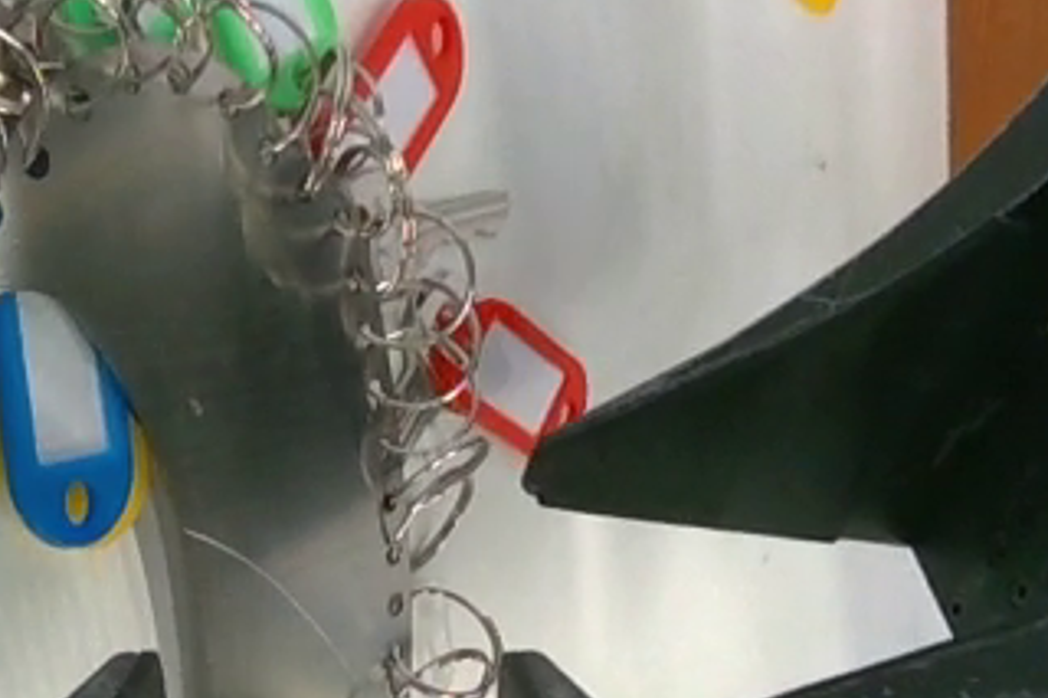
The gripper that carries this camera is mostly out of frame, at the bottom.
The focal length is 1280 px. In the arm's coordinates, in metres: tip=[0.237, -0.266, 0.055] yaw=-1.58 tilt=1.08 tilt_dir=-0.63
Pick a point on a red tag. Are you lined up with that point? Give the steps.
Red tag: pixel (414, 47)
Spot straight below the gripper: (85, 631)
Gap right in the image ≈ 0.066 m
Gap up in the image ≈ 0.092 m
Image right, in the arm's axes = (cos(yaw), sin(yaw)) = (cos(-1.58), sin(-1.58)) = (-0.009, -1.000)
Image up, in the arm's axes = (-sin(yaw), cos(yaw)) = (1.000, -0.009)
Move = gap right * image right + gap up * image up = 0.066 * (-0.009, -1.000) + 0.092 * (1.000, -0.009) = (0.091, -0.067) m
Goal = tip + move = (0.237, -0.266) + (0.091, -0.067) = (0.328, -0.333) m
Distance to move = sqrt(0.091^2 + (-0.067)^2) = 0.113 m
Lined up (within 0.02 m)? 0.113 >= 0.02, so no
